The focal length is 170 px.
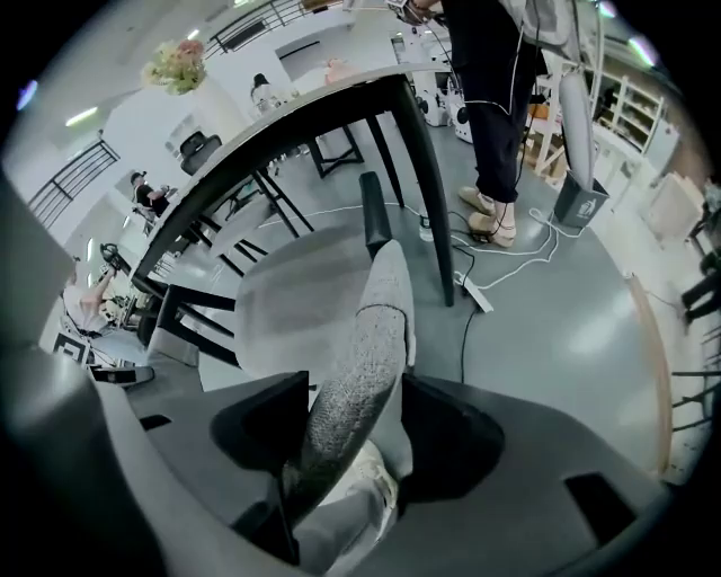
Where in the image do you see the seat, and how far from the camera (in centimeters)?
[300, 299], 35.9 centimeters

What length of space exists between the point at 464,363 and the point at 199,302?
912 millimetres

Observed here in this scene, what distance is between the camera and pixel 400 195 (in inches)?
35.97

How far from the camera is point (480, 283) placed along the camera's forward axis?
0.679m

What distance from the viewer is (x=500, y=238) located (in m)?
0.684

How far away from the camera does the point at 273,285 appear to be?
404 millimetres

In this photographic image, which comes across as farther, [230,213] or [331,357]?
[230,213]

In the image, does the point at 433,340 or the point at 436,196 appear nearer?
the point at 436,196

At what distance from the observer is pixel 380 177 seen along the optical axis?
125.2 cm

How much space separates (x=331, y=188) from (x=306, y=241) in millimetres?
1275

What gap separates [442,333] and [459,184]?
1.042 m

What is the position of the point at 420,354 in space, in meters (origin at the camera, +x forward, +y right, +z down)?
(0.659, 0.266, 0.261)

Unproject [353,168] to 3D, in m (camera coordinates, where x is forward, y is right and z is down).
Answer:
(1.471, -0.037, -1.229)

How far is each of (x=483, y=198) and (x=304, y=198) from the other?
147.3 cm

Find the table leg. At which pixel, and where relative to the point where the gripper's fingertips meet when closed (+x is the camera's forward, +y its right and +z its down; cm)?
(427, 192), offset (18.5, 14.6, -24.9)

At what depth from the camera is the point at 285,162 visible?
239.8cm

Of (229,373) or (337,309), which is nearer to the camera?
(337,309)

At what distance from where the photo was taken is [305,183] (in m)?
1.666

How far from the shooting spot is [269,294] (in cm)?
39.6
